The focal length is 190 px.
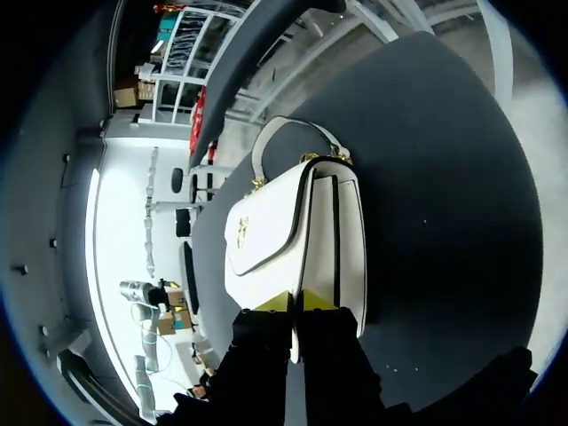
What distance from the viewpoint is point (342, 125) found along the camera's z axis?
167 mm

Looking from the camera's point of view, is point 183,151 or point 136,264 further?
point 183,151

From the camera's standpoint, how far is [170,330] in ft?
6.545

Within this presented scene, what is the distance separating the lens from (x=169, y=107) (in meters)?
2.693

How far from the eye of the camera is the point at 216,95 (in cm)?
72.4

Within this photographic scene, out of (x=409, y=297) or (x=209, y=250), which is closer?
(x=409, y=297)

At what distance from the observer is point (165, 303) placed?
597mm

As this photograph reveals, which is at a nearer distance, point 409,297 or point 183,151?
point 409,297

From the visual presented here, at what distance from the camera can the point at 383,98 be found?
12.7 cm

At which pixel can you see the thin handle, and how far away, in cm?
[266, 133], 27.2 cm

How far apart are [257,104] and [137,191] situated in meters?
2.470

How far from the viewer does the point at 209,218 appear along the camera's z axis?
1.922 ft

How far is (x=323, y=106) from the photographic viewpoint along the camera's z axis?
18.6 cm

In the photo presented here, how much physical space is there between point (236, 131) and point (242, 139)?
0.410 metres

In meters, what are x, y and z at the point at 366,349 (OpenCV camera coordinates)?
(0.069, 0.122, 0.137)

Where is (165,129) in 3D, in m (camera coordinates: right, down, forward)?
(-2.513, -1.774, 2.717)

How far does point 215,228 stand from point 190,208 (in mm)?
1680

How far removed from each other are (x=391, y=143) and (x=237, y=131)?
279.3 cm
